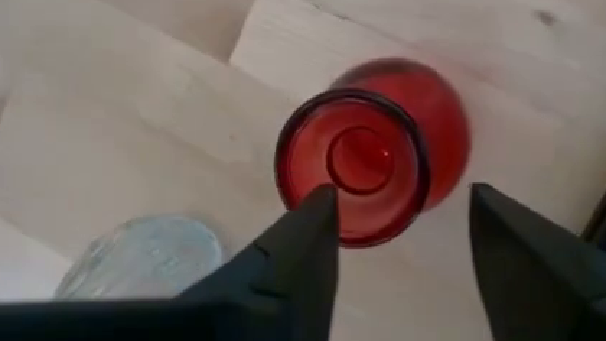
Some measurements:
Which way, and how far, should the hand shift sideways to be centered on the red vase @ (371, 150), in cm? left: 0.9 centimetres
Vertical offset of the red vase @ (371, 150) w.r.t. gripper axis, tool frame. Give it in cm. up: 0.2 centimetres
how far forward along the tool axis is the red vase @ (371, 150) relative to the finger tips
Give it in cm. approximately 2.4 centimetres
